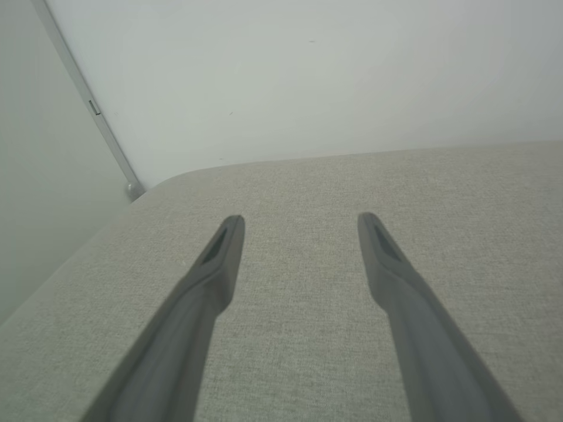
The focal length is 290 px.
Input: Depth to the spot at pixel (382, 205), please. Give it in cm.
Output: It's 30.5 centimetres away.
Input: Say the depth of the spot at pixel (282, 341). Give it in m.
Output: Roughly 0.209 metres from the viewpoint.
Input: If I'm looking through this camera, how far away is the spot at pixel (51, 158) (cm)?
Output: 65.2 centimetres or so.
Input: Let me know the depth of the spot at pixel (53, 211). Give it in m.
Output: I'd say 0.653 metres.
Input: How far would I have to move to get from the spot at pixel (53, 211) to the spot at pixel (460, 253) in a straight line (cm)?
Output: Estimated: 76.3 centimetres.
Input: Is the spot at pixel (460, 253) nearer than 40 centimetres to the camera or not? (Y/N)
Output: Y
